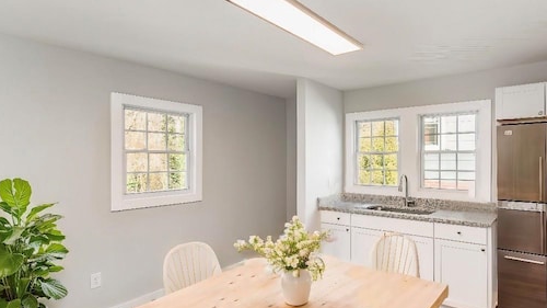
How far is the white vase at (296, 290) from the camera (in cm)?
165.9
